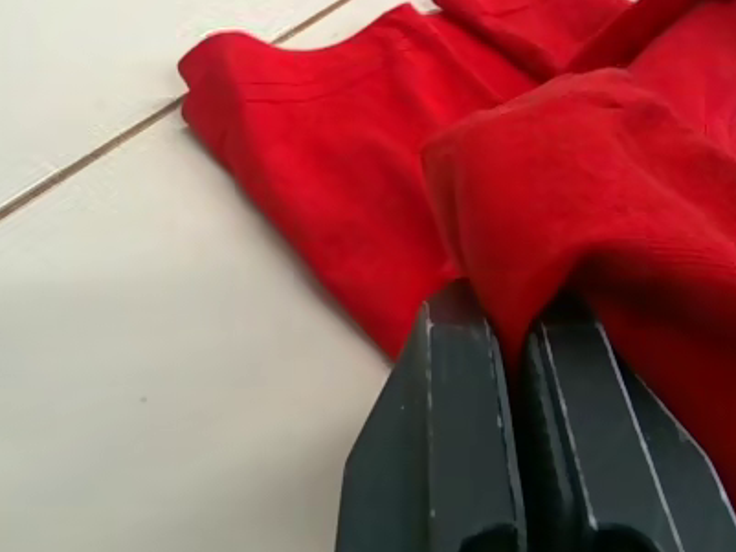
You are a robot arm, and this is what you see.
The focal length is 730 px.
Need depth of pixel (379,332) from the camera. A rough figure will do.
15 cm.
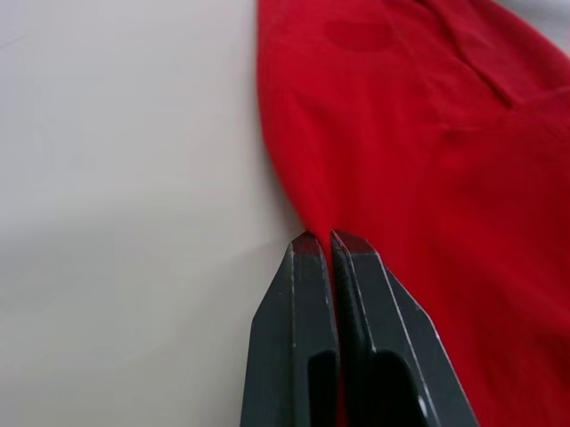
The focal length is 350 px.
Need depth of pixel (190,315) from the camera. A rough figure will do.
9 cm.
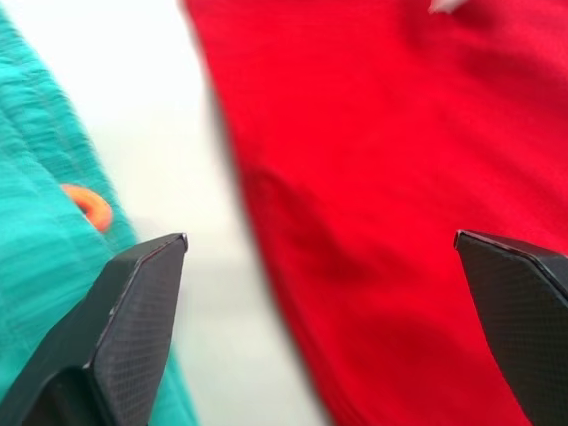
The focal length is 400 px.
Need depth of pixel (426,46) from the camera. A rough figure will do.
19 cm.
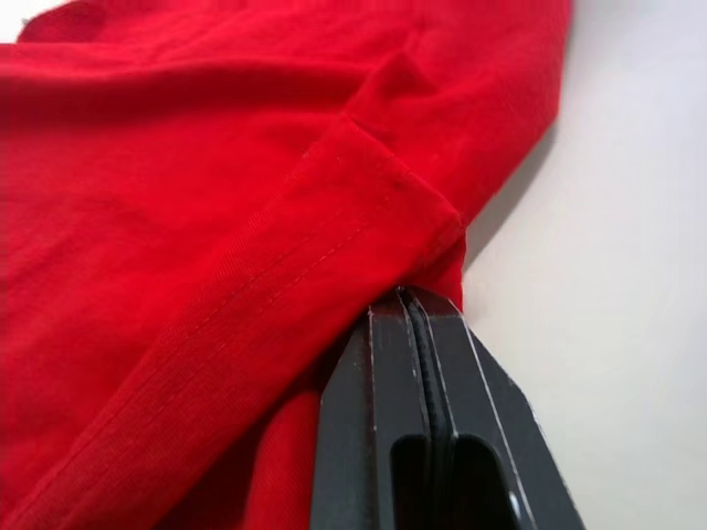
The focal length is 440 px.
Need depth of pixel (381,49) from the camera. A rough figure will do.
13 cm.
